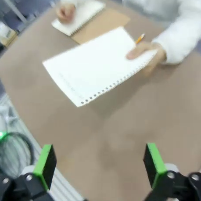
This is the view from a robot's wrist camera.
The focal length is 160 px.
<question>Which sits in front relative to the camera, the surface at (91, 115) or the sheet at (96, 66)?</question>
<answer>sheet at (96, 66)</answer>
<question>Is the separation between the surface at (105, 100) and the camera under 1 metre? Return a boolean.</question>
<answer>true</answer>
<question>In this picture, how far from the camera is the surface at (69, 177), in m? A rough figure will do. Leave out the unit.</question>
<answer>0.43</answer>
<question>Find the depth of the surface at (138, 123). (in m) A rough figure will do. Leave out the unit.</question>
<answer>0.44</answer>
